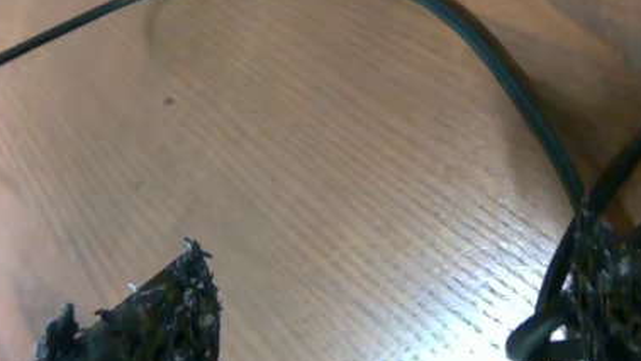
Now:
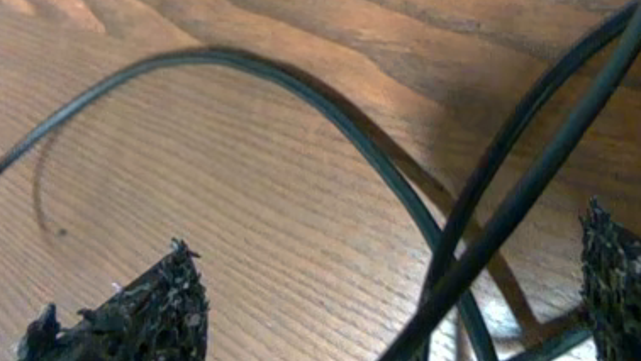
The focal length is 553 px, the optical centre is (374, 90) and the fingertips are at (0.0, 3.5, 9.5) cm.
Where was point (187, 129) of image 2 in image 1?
[318, 24]
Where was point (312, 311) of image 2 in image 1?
[425, 219]
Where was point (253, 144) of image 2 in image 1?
[389, 52]
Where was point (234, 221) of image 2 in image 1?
[356, 122]
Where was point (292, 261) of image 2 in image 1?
[412, 170]
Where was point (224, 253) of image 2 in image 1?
[340, 150]
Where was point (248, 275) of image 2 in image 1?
[362, 175]
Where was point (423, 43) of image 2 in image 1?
out of view
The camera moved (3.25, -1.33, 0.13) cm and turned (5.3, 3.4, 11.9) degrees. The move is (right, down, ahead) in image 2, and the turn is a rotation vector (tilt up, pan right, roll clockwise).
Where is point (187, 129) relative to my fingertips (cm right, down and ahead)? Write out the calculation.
Match in image 1: (318, 24)
Lens distortion: small
Without the rotation = (318, 24) rotated by (-5.3, -3.4, -11.9) degrees = (278, 91)
Shift in x = 278 − 187 = 91 px
Pixels from centre = 278 − 374 = -96 px
Depth = (focal length × move right − pixels from centre × move ahead) ÷ shift = (553 × 3.25 − (-96) × 0.13) ÷ 91 = (1797.25 − (-12.48)) ÷ 91 = 1809.73 ÷ 91 = 19.9 cm
Right of the camera = (x − centre x) × depth ÷ focal length = (187 − 374) × 19.9 ÷ 553 = -6.7 cm
Down from the camera = (y − centre y) × depth ÷ focal length = (129 − 90) × 19.9 ÷ 553 = 1.4 cm
Offset = (right, down, depth) − fingertips = (-6.7, 1.4, 19.9) − (0.0, 3.5, 9.5) = (-6.7, -2.1, 10.4) cm
Between the fingers? no
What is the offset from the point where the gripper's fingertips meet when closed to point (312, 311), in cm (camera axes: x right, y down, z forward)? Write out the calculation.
Match in image 1: (425, 219)
Lens distortion: small
Without the rotation = (425, 219) rotated by (-5.3, -3.4, -11.9) degrees = (424, 263)
Shift in x = 424 − 312 = 112 px
Pixels from centre = 424 − 374 = 50 px
Depth = (focal length × move right − pixels from centre × move ahead) ÷ shift = (553 × 3.25 − 50 × 0.13) ÷ 112 = (1797.25 − 6.5) ÷ 112 = 1790.75 ÷ 112 = 16.0 cm
Right of the camera = (x − centre x) × depth ÷ focal length = (312 − 374) × 16.0 ÷ 553 = -1.8 cm
Down from the camera = (y − centre y) × depth ÷ focal length = (311 − 90) × 16.0 ÷ 553 = 6.4 cm
Offset = (right, down, depth) − fingertips = (-1.8, 6.4, 16.0) − (0.0, 3.5, 9.5) = (-1.8, 2.9, 6.5) cm
Between the fingers? no
